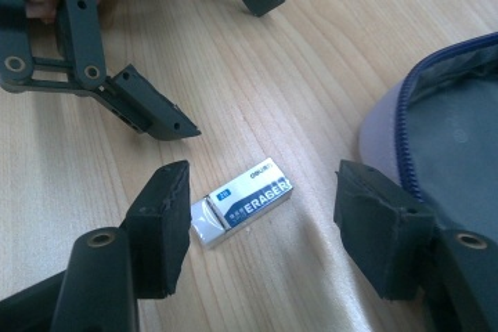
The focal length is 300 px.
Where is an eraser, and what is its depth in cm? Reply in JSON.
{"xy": [245, 198], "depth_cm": 12.2}
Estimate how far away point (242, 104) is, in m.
0.15
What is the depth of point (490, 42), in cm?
11.6
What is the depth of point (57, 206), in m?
0.14
